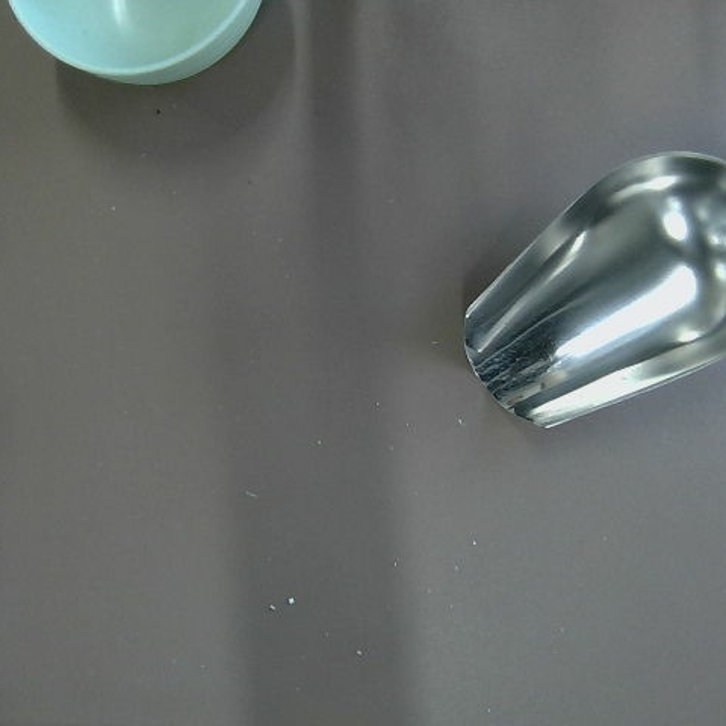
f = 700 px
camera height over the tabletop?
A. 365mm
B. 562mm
A.
